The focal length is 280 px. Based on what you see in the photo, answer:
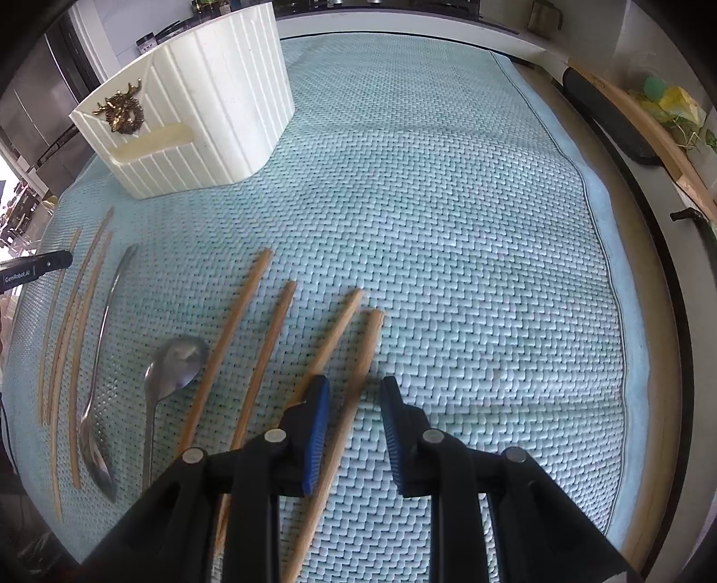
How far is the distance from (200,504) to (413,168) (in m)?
0.21

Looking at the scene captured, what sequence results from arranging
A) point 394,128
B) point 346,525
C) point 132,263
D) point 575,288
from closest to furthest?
point 346,525 → point 575,288 → point 132,263 → point 394,128

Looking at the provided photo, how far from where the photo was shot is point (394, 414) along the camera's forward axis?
0.295ft

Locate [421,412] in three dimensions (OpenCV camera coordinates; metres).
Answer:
(0.023, 0.036, 0.090)

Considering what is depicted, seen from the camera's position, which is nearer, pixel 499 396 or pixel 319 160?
pixel 499 396

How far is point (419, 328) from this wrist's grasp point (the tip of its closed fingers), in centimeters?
4.2

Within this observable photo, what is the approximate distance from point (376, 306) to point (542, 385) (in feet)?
0.33

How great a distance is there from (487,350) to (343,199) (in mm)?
123

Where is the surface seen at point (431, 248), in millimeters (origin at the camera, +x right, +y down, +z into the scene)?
(44, -35, 150)

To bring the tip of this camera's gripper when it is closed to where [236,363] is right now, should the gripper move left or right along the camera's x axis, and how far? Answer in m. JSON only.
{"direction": "left", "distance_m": 0.062}

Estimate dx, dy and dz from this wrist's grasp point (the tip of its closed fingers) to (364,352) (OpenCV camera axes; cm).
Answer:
(0.4, -1.6, 0.1)

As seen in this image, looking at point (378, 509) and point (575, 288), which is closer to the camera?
point (378, 509)

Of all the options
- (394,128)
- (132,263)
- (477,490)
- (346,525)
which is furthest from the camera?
(394,128)

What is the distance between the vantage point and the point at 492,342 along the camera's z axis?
12.9 centimetres

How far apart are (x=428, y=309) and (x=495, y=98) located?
0.967ft

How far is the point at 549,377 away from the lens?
11.9cm

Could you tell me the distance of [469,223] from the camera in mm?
156

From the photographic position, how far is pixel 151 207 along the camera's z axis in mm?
184

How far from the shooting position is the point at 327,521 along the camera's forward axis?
103 mm

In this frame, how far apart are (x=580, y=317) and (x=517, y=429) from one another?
0.08 m

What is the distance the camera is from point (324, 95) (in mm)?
226

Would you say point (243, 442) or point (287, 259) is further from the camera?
point (287, 259)

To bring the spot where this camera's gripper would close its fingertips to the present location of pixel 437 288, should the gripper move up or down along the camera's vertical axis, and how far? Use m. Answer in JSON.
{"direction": "up", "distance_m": 0.048}

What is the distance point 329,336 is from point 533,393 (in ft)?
0.36

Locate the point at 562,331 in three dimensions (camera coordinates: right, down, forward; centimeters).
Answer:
(12.2, 1.3, 12.7)

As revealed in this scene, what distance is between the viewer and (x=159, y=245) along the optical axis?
6.42 inches

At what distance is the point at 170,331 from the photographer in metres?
0.14
